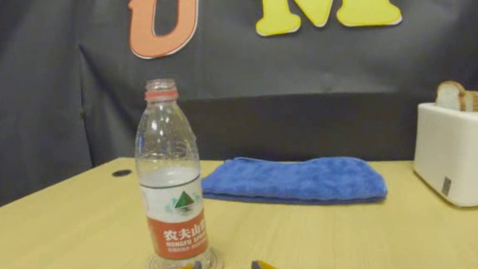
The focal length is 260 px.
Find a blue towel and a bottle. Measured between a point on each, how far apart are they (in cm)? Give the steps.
Blue towel: at (327, 180), depth: about 43.0 cm
Bottle: at (165, 141), depth: about 19.9 cm
Difference in the image plane: about 23.1 cm
Depth difference = 43.0 - 19.9 = 23.1 cm
Straight-line distance = sqrt(difference in the image plane^2 + depth difference^2) = sqrt(23.1^2 + 23.1^2) = 32.7 cm
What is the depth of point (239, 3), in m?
0.601
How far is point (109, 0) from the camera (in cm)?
77.7
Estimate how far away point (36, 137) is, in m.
0.734
